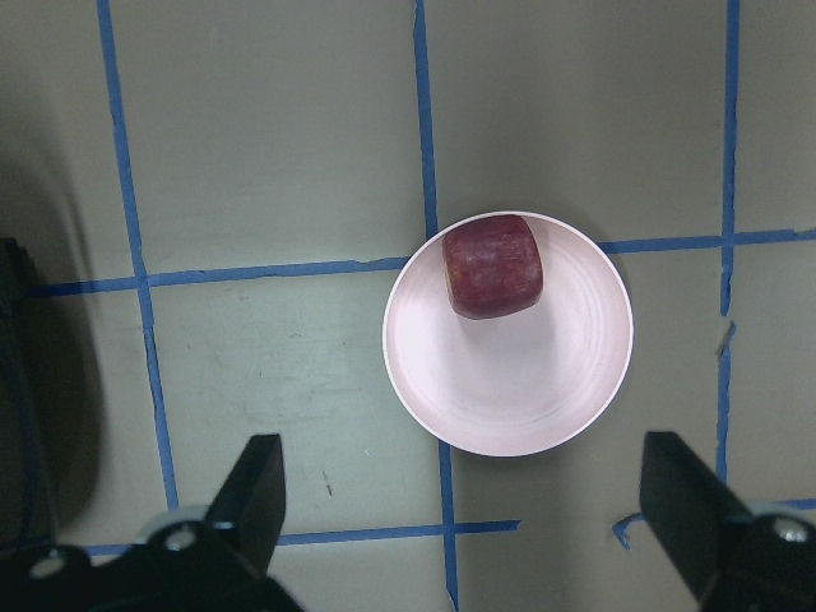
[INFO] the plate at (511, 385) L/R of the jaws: right
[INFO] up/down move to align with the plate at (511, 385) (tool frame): down: 9.9 cm
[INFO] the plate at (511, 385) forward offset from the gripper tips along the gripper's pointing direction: 32.7 cm
